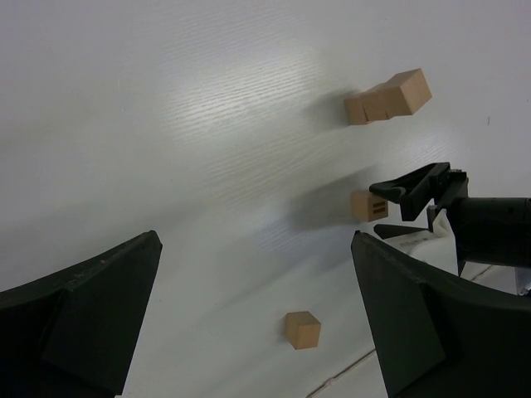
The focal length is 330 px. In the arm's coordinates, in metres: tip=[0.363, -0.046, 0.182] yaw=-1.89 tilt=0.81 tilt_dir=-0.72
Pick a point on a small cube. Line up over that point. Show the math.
Small cube: at (303, 327)
Going straight down, the gripper lands at: (191, 195)
Error right in the image ≈ 0.113 m
Error up in the image ≈ -0.153 m
Image right, in the arm's axes = (cos(yaw), sin(yaw)) = (cos(-1.89), sin(-1.89)) = (-0.314, -0.949)
Image up, in the arm's axes = (-sin(yaw), cos(yaw)) = (0.949, -0.314)
Move = error right × image right + error up × image up = 0.113 × (-0.314, -0.949) + (-0.153) × (0.949, -0.314) = (-0.181, -0.059) m
New position = tip + move = (0.363, -0.046) + (-0.181, -0.059) = (0.182, -0.105) m
Length of the move = √((-0.181)² + (-0.059)²) = 0.190 m
Already lined up (within 0.02 m)? 0.190 ≥ 0.02, so no
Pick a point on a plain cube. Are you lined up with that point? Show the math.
Plain cube: at (404, 94)
Going straight down, the gripper lands at: (191, 195)
Error right in the image ≈ 0.174 m
Error up in the image ≈ 0.089 m
Image right, in the arm's axes = (cos(yaw), sin(yaw)) = (cos(-1.89), sin(-1.89)) = (-0.314, -0.949)
Image up, in the arm's axes = (-sin(yaw), cos(yaw)) = (0.949, -0.314)
Move = error right × image right + error up × image up = 0.174 × (-0.314, -0.949) + 0.089 × (0.949, -0.314) = (0.030, -0.193) m
New position = tip + move = (0.363, -0.046) + (0.030, -0.193) = (0.393, -0.239) m
Length of the move = √(0.030² + (-0.193)²) = 0.195 m
Lined up (within 0.02 m)? 0.195 ≥ 0.02, so no
